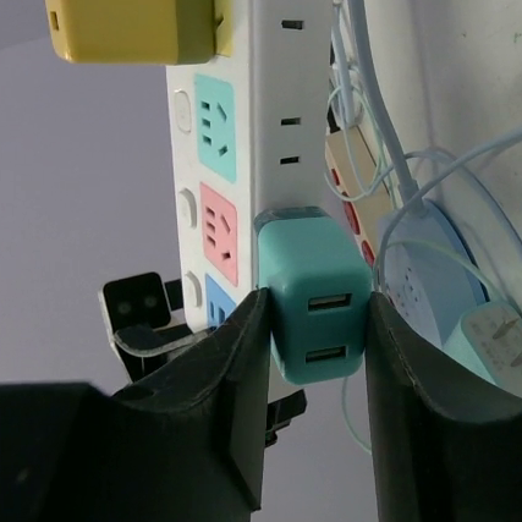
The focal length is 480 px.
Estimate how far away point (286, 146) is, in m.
0.15
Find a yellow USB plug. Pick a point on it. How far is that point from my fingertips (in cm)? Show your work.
Where the fingertips would meet: at (319, 305), depth ~ 14.9 cm
Yellow USB plug: at (125, 4), depth ~ 13.2 cm
Forward = object depth - fingertip depth = 13.2 - 14.9 = -1.7 cm
Right of the fingertips ~ -5.4 cm
Down from the fingertips ~ -8.5 cm
Straight-line distance = sqrt(forward**2 + right**2 + down**2) = sqrt((-1.7)**2 + (-5.4)**2 + (-8.5)**2) = 10.2 cm
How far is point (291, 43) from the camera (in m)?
0.14
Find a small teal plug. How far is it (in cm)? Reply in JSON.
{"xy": [316, 273], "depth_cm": 12.8}
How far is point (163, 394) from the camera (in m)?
0.07
